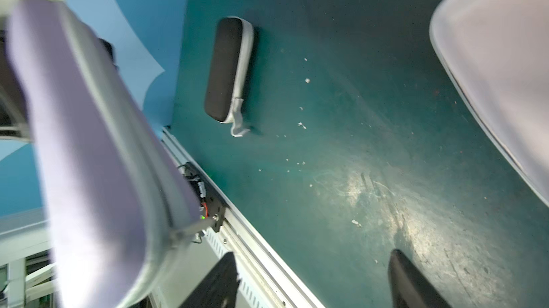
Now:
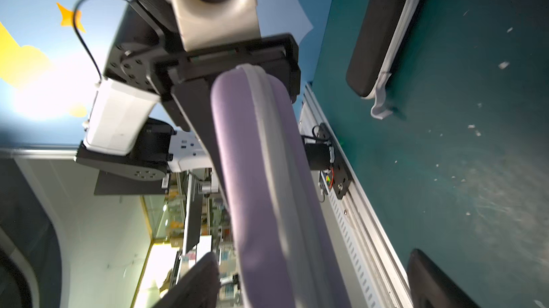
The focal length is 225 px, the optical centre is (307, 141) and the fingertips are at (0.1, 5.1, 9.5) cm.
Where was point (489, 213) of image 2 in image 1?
[321, 178]
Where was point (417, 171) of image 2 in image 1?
[275, 170]
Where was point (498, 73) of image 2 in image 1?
[306, 85]
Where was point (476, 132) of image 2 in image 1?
[304, 127]
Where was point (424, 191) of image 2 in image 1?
[283, 183]
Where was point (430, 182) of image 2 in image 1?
[285, 175]
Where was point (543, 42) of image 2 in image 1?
[321, 64]
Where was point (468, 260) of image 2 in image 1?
[318, 219]
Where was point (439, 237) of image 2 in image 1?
[299, 214]
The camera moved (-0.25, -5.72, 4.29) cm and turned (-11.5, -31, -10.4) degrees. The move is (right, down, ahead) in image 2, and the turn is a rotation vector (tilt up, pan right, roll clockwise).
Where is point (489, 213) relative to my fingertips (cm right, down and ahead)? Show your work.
Same point in image 1: (321, 178)
Lens distortion: small
Corrected for the turn = (321, 178) rotated by (11.5, 31, 10.4) degrees = (456, 149)
Disparity in y = 149 − 213 = -64 px
Pixels from centre = 149 − 141 = 8 px
Depth = (focal length × move down − pixels from centre × move ahead) ÷ disparity = (225 × (-5.72) − 8 × 4.29) ÷ (-64) = (-1287 − 34.32) ÷ (-64) = -1321.32 ÷ (-64) = 20.6 cm
Right of the camera ≈ 16.7 cm
Down from the camera ≈ 6.3 cm
Offset = (right, down, depth) − fingertips = (16.7, 6.3, 20.6) − (0.1, 5.1, 9.5) = (16.6, 1.2, 11.1) cm
Would closing now pinch that exact spot? no
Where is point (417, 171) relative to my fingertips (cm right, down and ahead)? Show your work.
Same point in image 1: (275, 170)
Lens distortion: small
Corrected for the turn = (275, 170) rotated by (11.5, 31, 10.4) degrees = (401, 129)
Disparity in y = 129 − 171 = -42 px
Pixels from centre = 129 − 141 = -12 px
Depth = (focal length × move down − pixels from centre × move ahead) ÷ disparity = (225 × (-5.72) − (-12) × 4.29) ÷ (-42) = (-1287 − (-51.48)) ÷ (-42) = -1235.52 ÷ (-42) = 29.4 cm
Right of the camera ≈ 14.5 cm
Down from the camera ≈ 3.7 cm
Offset = (right, down, depth) − fingertips = (14.5, 3.7, 29.4) − (0.1, 5.1, 9.5) = (14.4, -1.4, 19.9) cm
Would closing now pinch that exact spot? no
